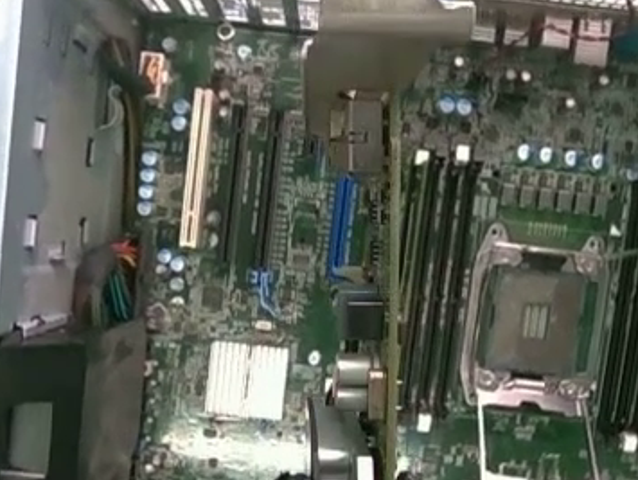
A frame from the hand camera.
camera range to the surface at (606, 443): 392 millimetres
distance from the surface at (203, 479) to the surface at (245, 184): 171 millimetres
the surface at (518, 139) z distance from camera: 399 millimetres
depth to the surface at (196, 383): 401 millimetres
